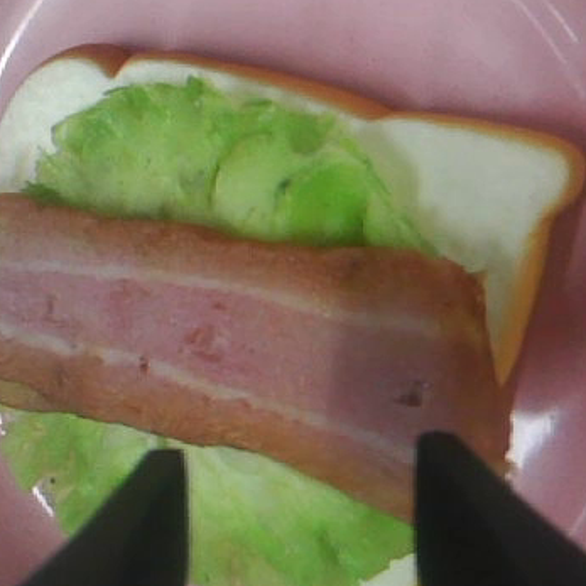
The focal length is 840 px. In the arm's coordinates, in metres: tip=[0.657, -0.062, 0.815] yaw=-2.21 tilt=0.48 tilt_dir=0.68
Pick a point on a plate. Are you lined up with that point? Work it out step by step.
Plate: pixel (509, 17)
Spot straight below the gripper: (372, 411)
Gap right in the picture ≈ 0.012 m
Gap up in the picture ≈ 0.070 m
Picture right, in the arm's axes = (cos(yaw), sin(yaw)) = (cos(-2.21), sin(-2.21)) = (-0.597, -0.803)
Picture up, in the arm's axes = (-sin(yaw), cos(yaw)) = (0.803, -0.597)
Move = gap right · picture right + gap up · picture up = 0.012 · (-0.597, -0.803) + 0.070 · (0.803, -0.597) = (0.049, -0.051) m
Target = tip + move = (0.657, -0.062) + (0.049, -0.051) = (0.706, -0.113) m
Length of the move = √(0.049² + (-0.051)²) = 0.071 m
Lined up (within 0.02 m)? 0.071 ≥ 0.02, so no
